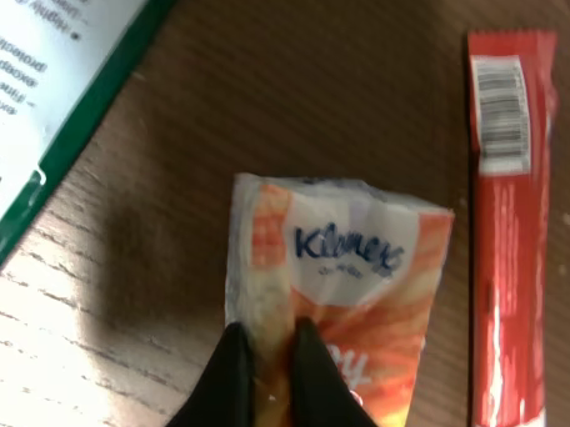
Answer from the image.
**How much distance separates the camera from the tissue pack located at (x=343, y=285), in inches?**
Around 3.7 inches

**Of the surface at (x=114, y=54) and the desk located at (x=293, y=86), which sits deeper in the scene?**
The desk located at (x=293, y=86)

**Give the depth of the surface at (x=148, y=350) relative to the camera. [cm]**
Around 10.6 centimeters

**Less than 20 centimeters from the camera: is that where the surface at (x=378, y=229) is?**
Yes

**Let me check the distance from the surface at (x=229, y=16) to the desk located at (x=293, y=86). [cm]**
Around 2.4 centimeters

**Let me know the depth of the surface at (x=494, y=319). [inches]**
Around 5.1 inches

